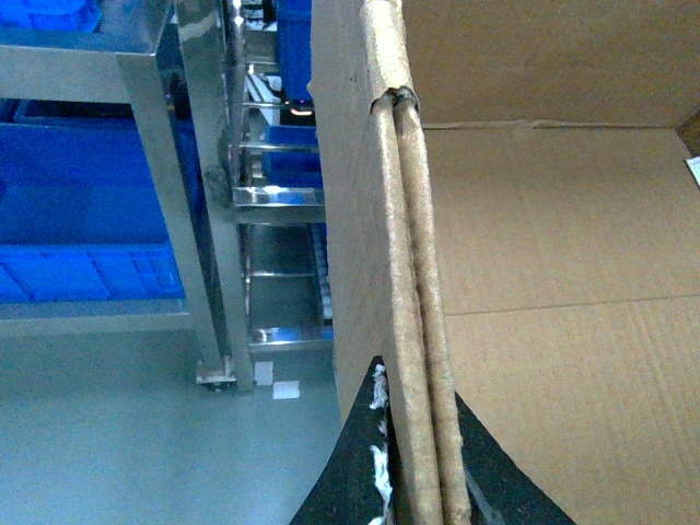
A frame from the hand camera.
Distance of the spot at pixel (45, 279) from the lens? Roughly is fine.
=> 0.74 m
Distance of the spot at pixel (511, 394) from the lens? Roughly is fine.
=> 0.26 m
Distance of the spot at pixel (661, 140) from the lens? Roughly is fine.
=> 0.36 m
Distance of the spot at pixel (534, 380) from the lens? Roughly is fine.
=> 0.26 m
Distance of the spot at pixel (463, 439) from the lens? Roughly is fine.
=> 0.07 m
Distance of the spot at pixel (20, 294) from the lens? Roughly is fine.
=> 0.75 m
